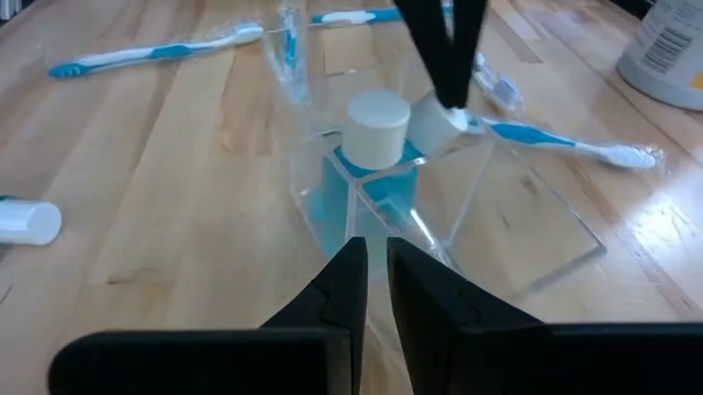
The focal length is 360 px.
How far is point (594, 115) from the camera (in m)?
0.299
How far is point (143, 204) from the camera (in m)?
0.211
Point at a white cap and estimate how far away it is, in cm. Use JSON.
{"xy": [377, 110], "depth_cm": 12.3}
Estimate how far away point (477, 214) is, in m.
0.219
